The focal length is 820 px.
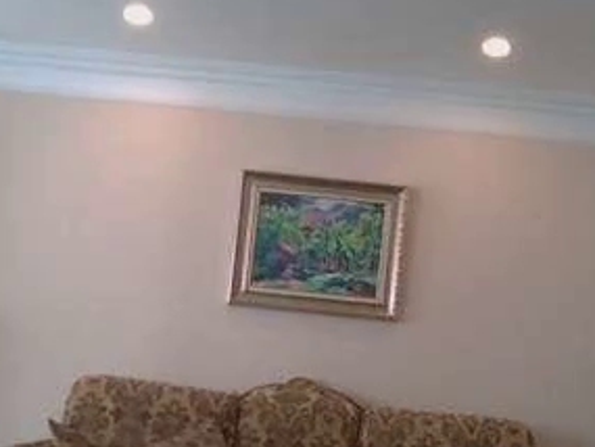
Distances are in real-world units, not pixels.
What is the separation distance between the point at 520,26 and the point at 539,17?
0.345 ft

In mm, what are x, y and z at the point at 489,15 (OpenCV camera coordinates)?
(749, -803, 3325)

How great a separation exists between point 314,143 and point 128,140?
2.906 ft

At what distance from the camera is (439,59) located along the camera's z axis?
378.4 cm

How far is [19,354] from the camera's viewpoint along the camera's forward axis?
3740 mm

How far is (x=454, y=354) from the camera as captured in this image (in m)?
3.770

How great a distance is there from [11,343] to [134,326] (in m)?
0.582

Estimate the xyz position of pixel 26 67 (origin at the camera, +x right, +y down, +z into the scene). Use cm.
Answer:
(-130.8, -74.3, 402.1)

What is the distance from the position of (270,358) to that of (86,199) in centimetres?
115.2

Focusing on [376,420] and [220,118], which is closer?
[376,420]

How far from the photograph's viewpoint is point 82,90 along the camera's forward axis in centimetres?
401.1

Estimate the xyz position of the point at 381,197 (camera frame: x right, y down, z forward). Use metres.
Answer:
(0.391, -0.116, 3.902)

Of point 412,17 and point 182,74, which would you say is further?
point 182,74

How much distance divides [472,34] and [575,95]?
0.795 m

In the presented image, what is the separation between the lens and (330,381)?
12.258 ft

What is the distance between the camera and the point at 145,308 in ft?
12.451

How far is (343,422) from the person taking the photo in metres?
3.433

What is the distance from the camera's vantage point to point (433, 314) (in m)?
3.809

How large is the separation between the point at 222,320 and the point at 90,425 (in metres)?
0.784

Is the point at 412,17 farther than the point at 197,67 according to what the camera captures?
No

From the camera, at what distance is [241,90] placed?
401.2 centimetres
